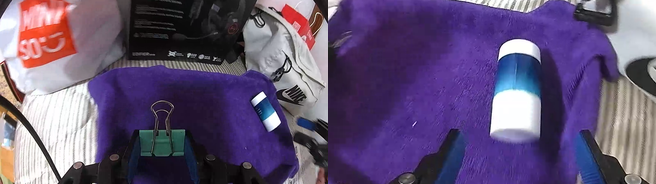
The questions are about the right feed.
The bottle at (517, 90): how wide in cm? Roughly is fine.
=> 3 cm
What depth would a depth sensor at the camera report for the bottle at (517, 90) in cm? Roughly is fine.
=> 16 cm
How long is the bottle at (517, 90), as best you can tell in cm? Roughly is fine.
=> 8 cm
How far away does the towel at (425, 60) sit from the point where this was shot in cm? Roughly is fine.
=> 22 cm
